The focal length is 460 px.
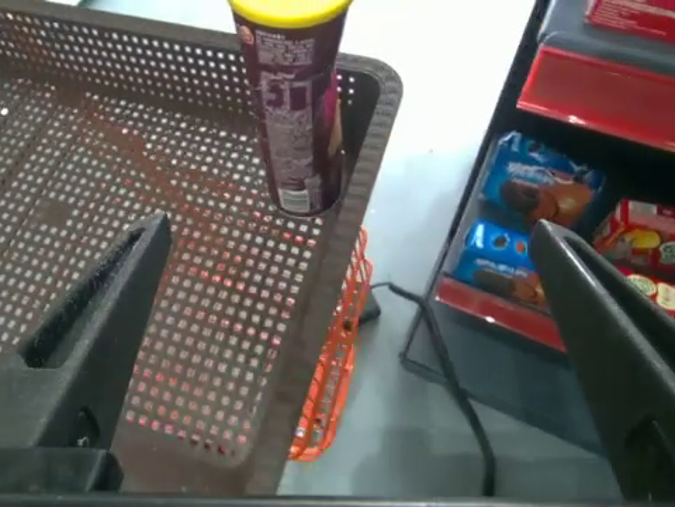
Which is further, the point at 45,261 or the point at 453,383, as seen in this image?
the point at 453,383

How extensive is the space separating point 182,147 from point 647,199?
0.64m

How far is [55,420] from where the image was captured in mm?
69

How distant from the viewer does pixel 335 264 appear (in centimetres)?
30.8

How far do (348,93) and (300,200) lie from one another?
10.2cm

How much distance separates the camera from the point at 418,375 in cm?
112.8

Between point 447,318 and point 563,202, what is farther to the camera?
point 447,318

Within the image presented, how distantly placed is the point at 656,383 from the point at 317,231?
1.077 feet

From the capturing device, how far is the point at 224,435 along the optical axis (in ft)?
1.08

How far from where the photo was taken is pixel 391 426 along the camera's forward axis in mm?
1104

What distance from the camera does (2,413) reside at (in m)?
0.07

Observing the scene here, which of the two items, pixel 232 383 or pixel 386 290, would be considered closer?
pixel 232 383

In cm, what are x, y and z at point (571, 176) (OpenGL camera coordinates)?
(32.1, 10.5, -64.8)

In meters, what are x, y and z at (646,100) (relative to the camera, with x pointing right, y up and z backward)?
(0.194, 0.096, -0.299)

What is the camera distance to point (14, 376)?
7.4 centimetres

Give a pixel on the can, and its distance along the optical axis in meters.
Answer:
(293, 113), 0.269 meters

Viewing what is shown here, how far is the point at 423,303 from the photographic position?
112.9 centimetres

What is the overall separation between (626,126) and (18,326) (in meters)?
0.48
